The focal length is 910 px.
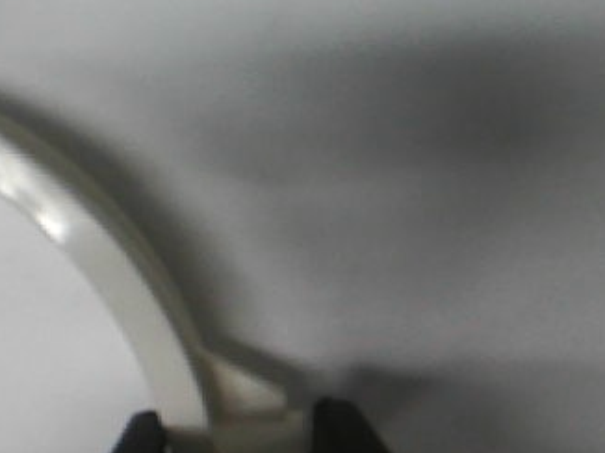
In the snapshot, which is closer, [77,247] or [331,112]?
[77,247]

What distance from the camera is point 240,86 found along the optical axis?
0.420 feet

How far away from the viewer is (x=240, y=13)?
127 mm

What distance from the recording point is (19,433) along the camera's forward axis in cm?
13.1

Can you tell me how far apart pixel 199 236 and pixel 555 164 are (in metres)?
0.051

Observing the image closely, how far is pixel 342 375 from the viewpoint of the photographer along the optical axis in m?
0.131

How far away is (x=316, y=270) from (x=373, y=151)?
0.73 inches

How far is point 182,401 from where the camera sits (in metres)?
0.106

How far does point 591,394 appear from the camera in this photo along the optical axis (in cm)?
13.3

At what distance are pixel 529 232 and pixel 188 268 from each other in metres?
0.048

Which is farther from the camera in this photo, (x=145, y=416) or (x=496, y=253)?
(x=496, y=253)

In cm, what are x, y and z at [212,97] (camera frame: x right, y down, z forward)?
(-1.3, -1.8, 12.8)

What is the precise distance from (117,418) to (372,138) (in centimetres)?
5.4

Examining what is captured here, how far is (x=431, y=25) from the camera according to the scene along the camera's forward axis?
12.9 centimetres

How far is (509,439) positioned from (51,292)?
6.9cm

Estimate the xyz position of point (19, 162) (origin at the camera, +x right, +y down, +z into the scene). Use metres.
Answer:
(-0.032, -0.007, 0.103)

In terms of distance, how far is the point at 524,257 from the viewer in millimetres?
131

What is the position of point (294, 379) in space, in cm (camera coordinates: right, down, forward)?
(-0.1, 2.2, 13.1)

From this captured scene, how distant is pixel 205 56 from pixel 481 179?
4.2 centimetres

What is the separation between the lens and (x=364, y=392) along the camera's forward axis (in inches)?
5.17
